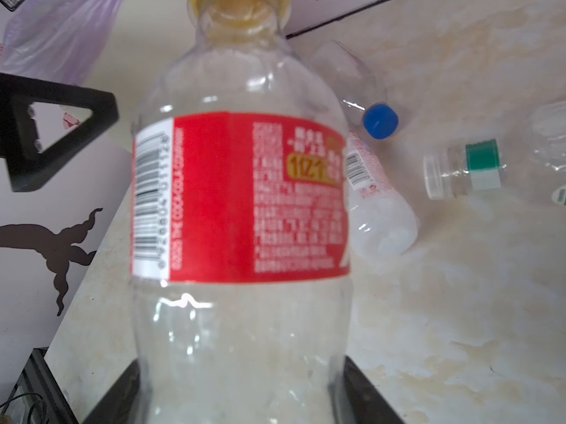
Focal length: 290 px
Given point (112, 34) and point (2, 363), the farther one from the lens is point (2, 363).
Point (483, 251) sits 26 cm from the camera.
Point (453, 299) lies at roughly 26 cm from the camera.
